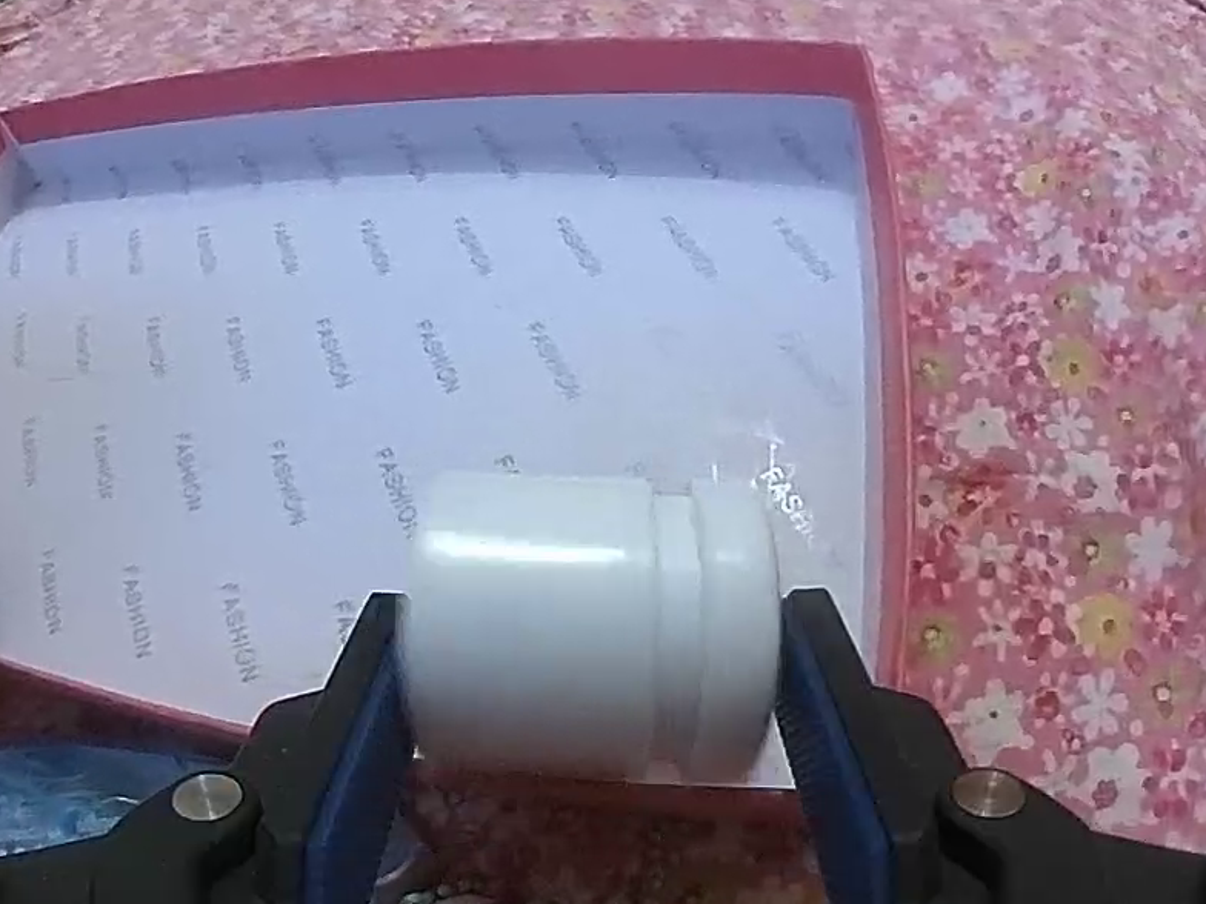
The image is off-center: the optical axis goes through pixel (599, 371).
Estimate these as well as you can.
I need the 3D location of the white jar in the camera's coordinate frame (x right, y down, z forward). What is it in centimeters?
Answer:
(-0.2, 2.6, 10.5)
